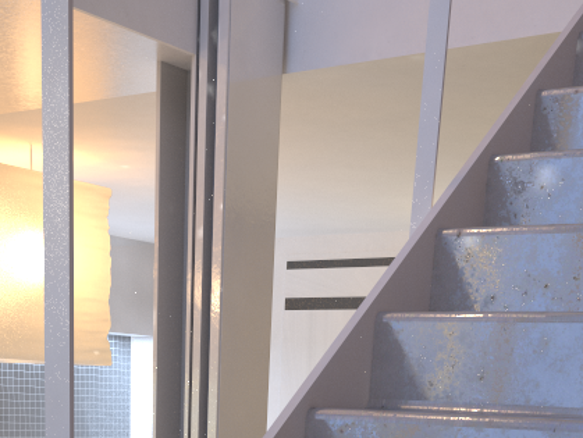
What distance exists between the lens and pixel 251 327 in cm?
224

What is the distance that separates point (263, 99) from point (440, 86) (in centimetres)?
99

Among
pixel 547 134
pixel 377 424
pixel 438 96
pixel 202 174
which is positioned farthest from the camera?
pixel 202 174

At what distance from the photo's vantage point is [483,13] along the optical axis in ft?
7.05

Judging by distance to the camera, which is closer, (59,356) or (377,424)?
(59,356)

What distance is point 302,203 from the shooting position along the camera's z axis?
3770mm

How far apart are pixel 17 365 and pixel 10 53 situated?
227 centimetres

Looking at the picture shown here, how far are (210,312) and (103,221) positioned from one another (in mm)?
1076

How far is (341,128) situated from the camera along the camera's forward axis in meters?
2.77

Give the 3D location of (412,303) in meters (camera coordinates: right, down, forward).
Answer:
(0.12, 0.08, 1.23)

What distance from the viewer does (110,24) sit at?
212cm

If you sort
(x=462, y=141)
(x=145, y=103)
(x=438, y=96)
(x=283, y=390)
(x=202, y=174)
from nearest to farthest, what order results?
1. (x=438, y=96)
2. (x=202, y=174)
3. (x=145, y=103)
4. (x=462, y=141)
5. (x=283, y=390)

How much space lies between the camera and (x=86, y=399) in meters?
4.67

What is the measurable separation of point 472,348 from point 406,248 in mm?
155

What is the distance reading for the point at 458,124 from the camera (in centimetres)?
269

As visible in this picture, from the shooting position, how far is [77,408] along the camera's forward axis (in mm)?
4624

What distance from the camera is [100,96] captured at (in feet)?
8.49

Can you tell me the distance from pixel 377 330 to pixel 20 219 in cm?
196

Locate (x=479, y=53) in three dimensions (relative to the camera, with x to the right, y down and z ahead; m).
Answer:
(0.30, -0.24, 2.20)

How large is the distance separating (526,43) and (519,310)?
3.23ft

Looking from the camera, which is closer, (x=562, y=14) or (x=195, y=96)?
(x=562, y=14)

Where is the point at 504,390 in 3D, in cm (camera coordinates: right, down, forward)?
(19, 14, 108)

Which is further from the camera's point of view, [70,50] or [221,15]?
[221,15]
